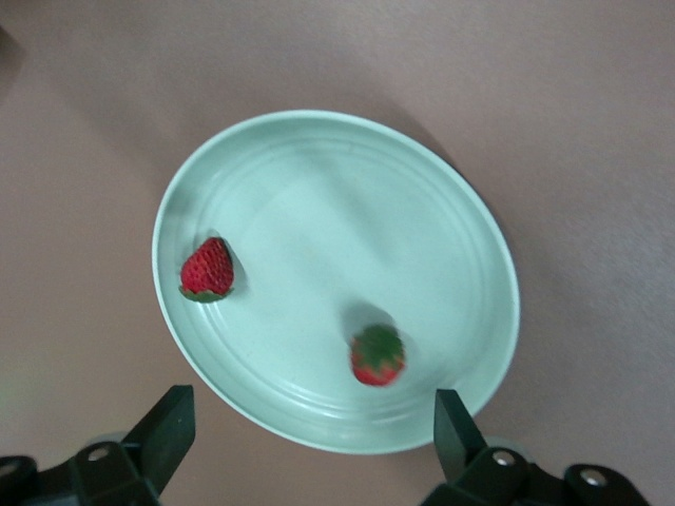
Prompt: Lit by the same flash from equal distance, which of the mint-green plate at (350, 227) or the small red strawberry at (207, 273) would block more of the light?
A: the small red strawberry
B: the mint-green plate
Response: B

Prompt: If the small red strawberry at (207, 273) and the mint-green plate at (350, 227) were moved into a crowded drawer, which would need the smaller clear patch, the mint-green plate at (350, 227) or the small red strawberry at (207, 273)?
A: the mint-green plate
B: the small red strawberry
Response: B

